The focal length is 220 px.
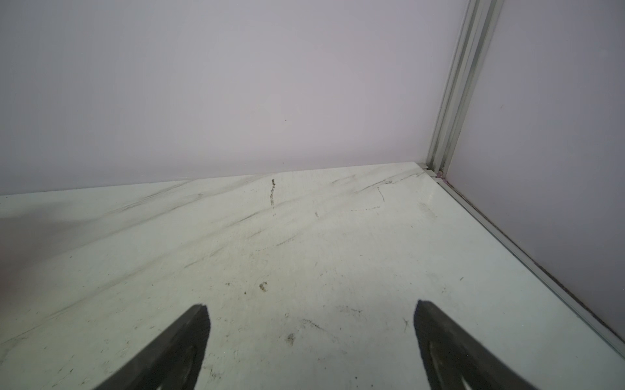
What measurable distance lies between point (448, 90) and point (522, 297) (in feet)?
1.05

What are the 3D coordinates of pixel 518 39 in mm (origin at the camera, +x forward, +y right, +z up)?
(297, 283, 190)

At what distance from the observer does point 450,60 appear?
0.38 metres

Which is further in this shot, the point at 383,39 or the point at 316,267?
the point at 383,39

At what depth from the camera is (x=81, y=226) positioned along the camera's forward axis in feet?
0.99

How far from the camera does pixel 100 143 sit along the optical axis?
0.38 metres

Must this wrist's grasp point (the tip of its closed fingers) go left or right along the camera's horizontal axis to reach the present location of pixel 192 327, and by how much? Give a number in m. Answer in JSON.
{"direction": "left", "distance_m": 0.043}

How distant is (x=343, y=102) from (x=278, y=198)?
0.641ft

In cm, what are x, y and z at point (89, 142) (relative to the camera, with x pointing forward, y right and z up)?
(37.8, -37.9, 7.4)

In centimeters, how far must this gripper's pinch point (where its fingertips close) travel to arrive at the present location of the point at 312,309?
12.5

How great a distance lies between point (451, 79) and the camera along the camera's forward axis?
0.38m

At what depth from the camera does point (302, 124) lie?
400 millimetres

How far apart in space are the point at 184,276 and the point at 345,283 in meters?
0.17

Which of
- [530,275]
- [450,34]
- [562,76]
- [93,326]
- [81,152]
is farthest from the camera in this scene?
[81,152]

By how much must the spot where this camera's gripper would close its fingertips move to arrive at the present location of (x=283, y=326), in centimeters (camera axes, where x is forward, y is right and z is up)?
(10.0, -2.2, -6.4)

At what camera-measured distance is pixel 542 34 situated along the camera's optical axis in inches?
10.61

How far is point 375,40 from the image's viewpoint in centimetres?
34.7

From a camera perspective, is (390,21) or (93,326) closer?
(93,326)

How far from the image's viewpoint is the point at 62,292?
22.3 cm

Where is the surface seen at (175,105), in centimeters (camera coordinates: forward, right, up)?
(36.2, -22.1, 12.9)

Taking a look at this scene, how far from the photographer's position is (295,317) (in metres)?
0.20

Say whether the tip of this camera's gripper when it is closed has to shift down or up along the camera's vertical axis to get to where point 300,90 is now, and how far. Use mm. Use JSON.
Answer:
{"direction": "up", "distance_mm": 206}

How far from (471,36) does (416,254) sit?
1.071 ft

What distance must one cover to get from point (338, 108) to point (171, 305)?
1.160ft

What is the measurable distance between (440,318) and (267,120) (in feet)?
1.21

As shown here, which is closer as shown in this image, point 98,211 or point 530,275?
point 530,275

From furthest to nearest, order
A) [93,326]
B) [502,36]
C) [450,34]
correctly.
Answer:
[450,34]
[502,36]
[93,326]
